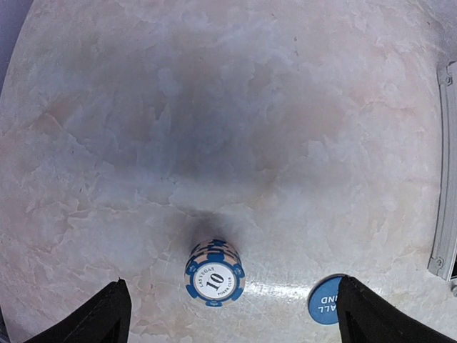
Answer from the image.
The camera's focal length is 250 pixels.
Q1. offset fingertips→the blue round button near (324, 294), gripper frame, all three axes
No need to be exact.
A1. 79 mm to the right, then 87 mm down, then 58 mm forward

